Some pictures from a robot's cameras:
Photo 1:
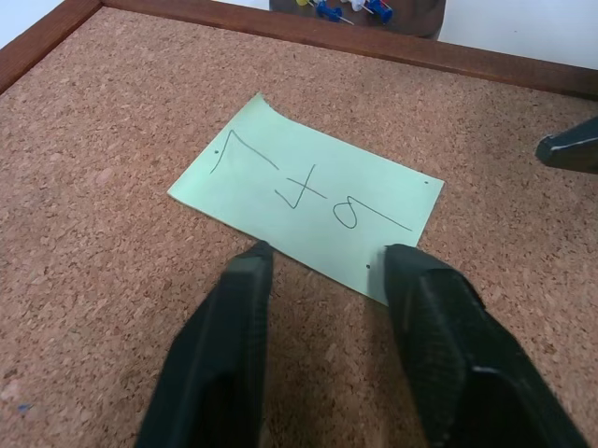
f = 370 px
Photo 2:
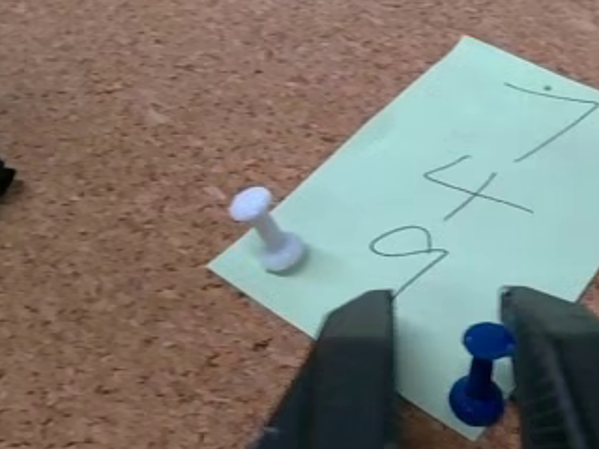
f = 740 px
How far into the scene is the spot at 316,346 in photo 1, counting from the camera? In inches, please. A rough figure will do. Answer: 4 inches
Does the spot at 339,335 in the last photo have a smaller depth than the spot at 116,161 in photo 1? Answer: yes
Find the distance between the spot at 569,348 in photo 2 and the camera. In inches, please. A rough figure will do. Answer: 3 inches
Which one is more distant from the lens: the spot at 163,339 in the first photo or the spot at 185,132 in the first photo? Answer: the spot at 185,132 in the first photo
